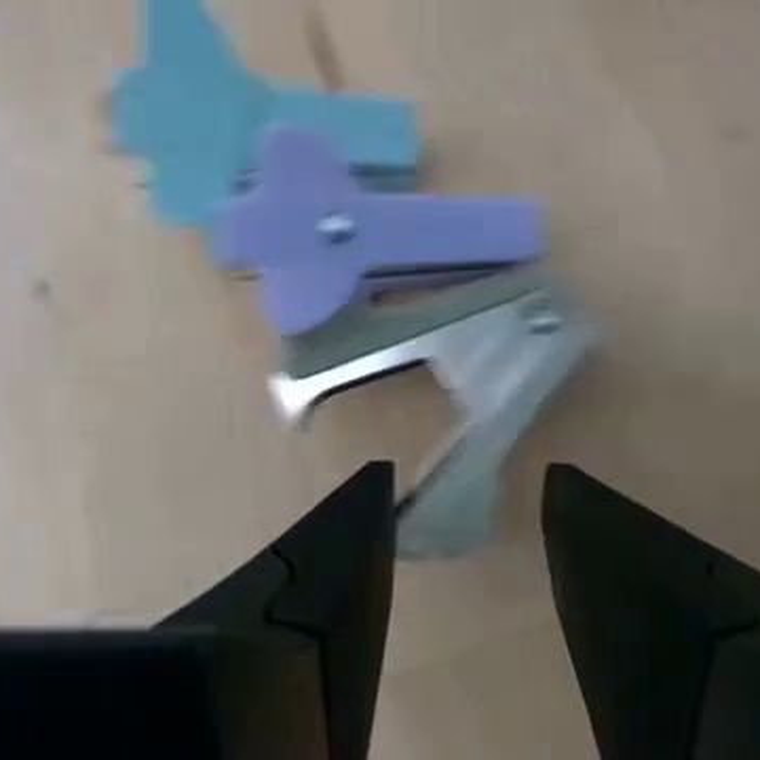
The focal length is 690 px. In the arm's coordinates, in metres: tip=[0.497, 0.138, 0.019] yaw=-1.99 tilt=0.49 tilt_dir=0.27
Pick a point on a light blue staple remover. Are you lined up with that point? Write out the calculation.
Light blue staple remover: at (197, 106)
Where the gripper would land: (484, 493)
Gap right in the picture ≈ -0.043 m
Gap up in the picture ≈ 0.063 m
Picture right, in the arm's axes = (cos(yaw), sin(yaw)) = (cos(-1.99), sin(-1.99)) = (-0.407, -0.913)
Picture up, in the arm's axes = (-sin(yaw), cos(yaw)) = (0.913, -0.407)
Move = gap right * picture right + gap up * picture up = -0.043 * (-0.407, -0.913) + 0.063 * (0.913, -0.407) = (0.075, 0.014) m
Goal = tip + move = (0.497, 0.138) + (0.075, 0.014) = (0.572, 0.152) m
Distance to move = sqrt(0.075^2 + 0.014^2) = 0.076 m
Lined up (within 0.02 m)? 0.076 >= 0.02, so no
